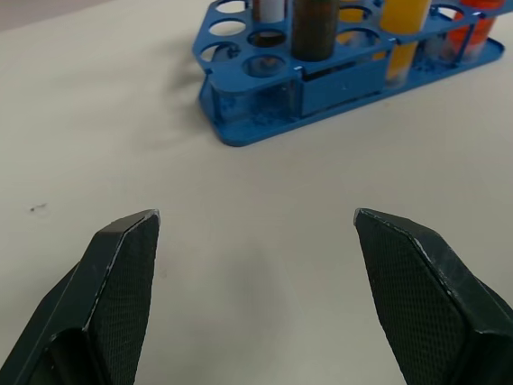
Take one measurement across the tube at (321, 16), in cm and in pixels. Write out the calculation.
Physical span ~ 2.6 cm
Edge pixels: (293, 16), (337, 17)
Apparent span = sqrt((337 - 293)**2 + (17 - 16)**2) = 44 px
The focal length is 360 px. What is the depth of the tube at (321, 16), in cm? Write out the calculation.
Depth = focal length * physical span / apparent span = 360 * 2.6 / 44 = 21.3 cm
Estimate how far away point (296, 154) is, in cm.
23.3
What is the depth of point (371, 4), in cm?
26.3
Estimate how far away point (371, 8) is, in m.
0.260
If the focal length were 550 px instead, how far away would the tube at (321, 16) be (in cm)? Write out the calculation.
Depth = focal length * physical span / apparent span = 550 * 2.6 / 44 = 32.5 cm
